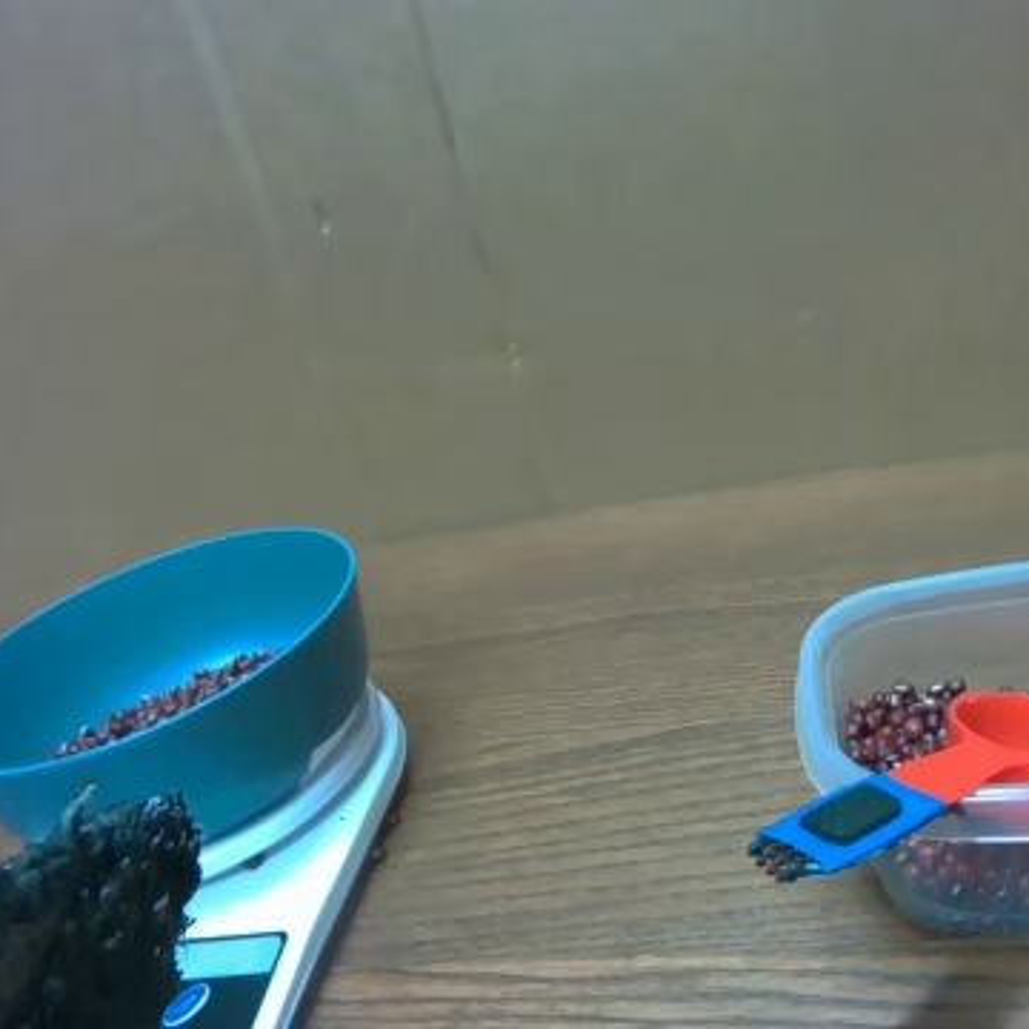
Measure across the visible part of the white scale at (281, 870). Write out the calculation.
True size ~ 5.1 cm
Edge pixels: (230, 834), (349, 897)
Size in the image = sqrt((349 - 230)**2 + (897 - 834)**2) = 135 px
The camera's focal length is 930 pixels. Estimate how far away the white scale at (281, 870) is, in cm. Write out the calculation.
Depth = focal length * true size / size in the image = 930 * 5.1 / 135 = 35.1 cm
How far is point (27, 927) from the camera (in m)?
0.070
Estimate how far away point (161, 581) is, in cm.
43.8
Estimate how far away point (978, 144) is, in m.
0.528
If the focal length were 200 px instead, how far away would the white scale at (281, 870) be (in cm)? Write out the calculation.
Depth = focal length * true size / size in the image = 200 * 5.1 / 135 = 7.6 cm
